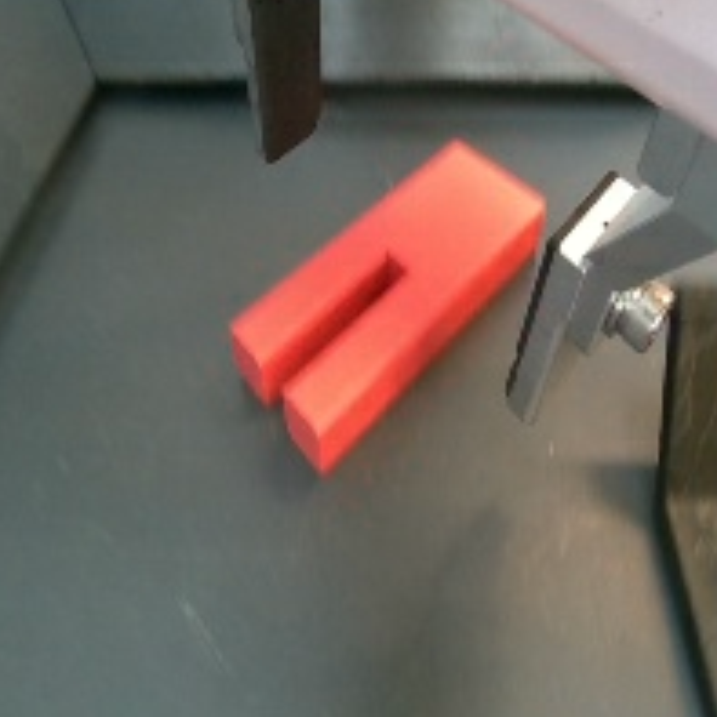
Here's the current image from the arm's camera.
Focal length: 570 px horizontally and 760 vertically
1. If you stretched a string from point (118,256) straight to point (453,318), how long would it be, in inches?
approx 4.8 in
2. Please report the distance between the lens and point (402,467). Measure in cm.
Somewhere near 15.7 cm.
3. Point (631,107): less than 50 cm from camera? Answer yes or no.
Yes
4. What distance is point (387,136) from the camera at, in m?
0.238 m or so.
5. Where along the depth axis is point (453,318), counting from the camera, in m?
About 0.172 m from the camera.
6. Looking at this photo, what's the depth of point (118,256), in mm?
204 mm.
